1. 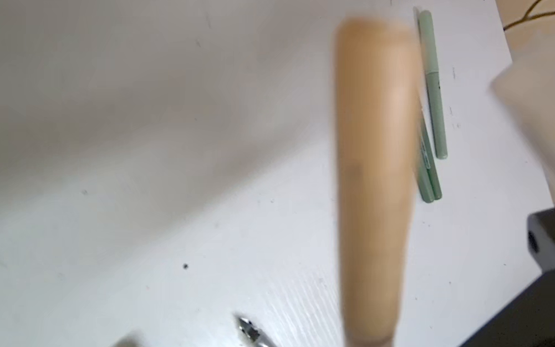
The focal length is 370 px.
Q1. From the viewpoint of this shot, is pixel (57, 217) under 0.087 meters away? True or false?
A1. False

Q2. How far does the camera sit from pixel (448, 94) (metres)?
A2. 0.376 meters

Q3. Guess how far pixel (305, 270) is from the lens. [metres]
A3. 0.251 meters

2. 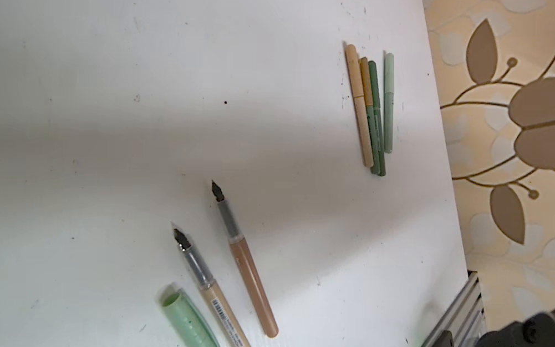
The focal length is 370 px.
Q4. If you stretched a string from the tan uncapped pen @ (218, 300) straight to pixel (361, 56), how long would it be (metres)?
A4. 0.337 meters

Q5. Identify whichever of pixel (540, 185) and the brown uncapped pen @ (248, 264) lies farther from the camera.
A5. Pixel (540, 185)

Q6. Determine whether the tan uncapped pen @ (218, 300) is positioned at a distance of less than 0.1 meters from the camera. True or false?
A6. False

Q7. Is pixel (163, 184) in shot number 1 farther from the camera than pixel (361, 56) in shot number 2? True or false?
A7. False

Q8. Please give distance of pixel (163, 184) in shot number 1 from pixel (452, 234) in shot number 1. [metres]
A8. 0.284 meters

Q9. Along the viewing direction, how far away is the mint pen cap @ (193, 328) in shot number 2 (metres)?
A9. 0.245 meters

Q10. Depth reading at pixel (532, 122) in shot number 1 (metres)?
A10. 0.055 meters

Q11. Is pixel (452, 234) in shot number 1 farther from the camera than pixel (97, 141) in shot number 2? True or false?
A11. True

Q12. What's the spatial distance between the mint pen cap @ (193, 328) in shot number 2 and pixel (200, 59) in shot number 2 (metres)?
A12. 0.178 meters

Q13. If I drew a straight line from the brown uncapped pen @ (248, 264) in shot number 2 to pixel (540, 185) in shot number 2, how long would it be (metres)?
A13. 0.609 meters

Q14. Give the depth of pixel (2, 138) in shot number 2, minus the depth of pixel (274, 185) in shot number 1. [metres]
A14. -0.043 meters

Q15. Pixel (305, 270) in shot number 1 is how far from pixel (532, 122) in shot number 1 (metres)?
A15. 0.209 meters

